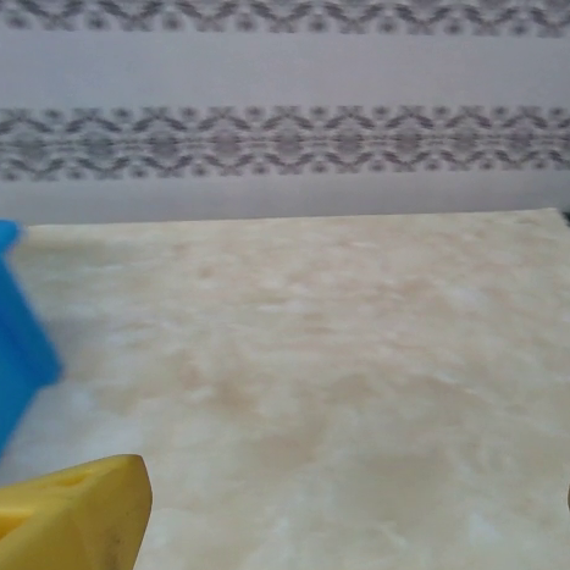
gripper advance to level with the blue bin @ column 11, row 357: 18.3 centimeters
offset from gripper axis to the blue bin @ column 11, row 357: left 21.6 centimeters and down 9.0 centimeters
